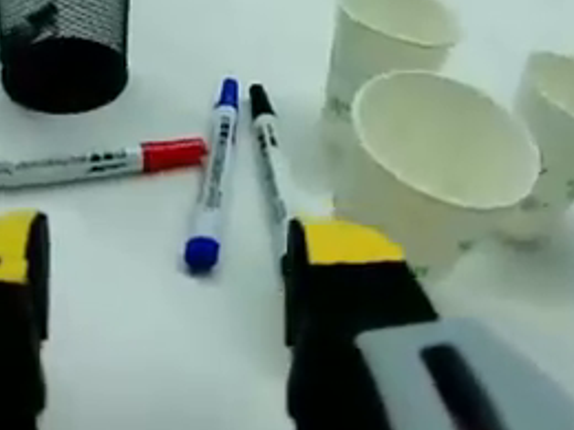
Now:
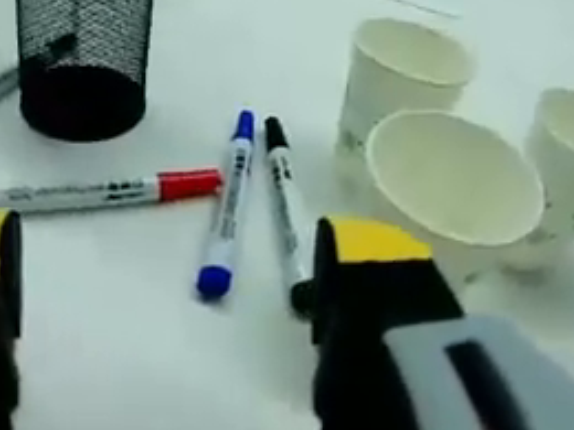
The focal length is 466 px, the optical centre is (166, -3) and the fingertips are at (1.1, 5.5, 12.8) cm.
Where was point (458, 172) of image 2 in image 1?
[447, 134]
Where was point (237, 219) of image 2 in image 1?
[223, 188]
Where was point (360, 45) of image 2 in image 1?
[345, 7]
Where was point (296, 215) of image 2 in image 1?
[283, 182]
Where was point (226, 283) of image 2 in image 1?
[214, 254]
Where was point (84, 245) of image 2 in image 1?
[68, 219]
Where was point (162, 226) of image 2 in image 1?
[146, 196]
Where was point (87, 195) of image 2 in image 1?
[69, 167]
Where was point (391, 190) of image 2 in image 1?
[379, 153]
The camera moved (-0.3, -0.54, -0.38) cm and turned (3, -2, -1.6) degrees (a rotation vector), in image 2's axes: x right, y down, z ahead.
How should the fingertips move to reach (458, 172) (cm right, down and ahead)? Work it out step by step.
Match in image 1: (447, 134)
Lens distortion: too large to triangulate
Estimated depth ≈ 15.7 cm
Right of the camera ≈ 12.3 cm
Down from the camera ≈ 7.4 cm
From the fingertips = (right, down, depth) − fingertips = (12.3, 7.4, 15.7) − (1.1, 5.5, 12.8) = (11.2, 1.9, 2.9) cm
Between the fingers? no
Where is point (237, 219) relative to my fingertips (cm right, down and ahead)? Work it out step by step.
Match in image 1: (223, 188)
Lens distortion: too large to triangulate
Estimated depth ≈ 19.6 cm
Right of the camera ≈ 3.3 cm
Down from the camera ≈ 10.3 cm
From the fingertips = (right, down, depth) − fingertips = (3.3, 10.3, 19.6) − (1.1, 5.5, 12.8) = (2.2, 4.8, 6.8) cm
Between the fingers? no
